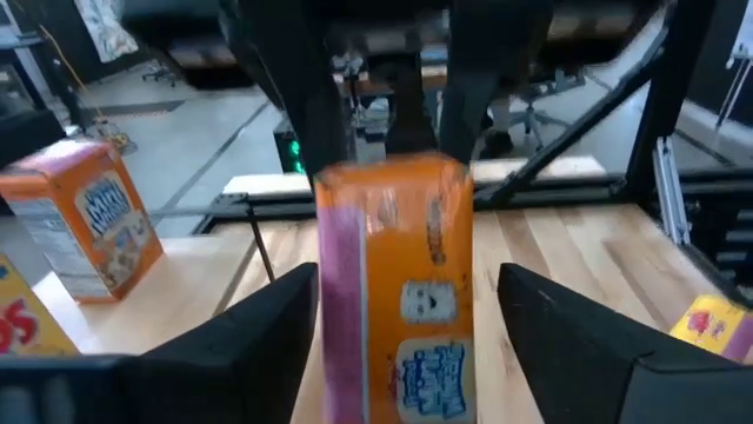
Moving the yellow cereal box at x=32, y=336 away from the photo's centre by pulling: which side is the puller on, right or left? Left.
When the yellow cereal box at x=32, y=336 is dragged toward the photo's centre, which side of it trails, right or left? Left.
